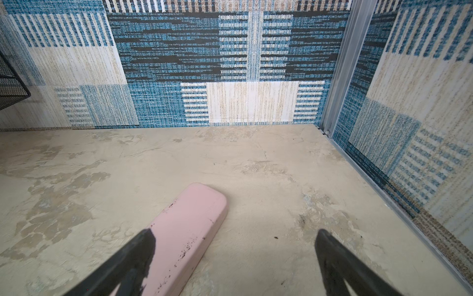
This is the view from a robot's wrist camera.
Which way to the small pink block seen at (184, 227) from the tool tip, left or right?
Left.
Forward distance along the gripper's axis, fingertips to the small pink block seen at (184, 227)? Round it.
3 inches.
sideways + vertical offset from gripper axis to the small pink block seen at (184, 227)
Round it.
Left 2 inches / down 3 inches.
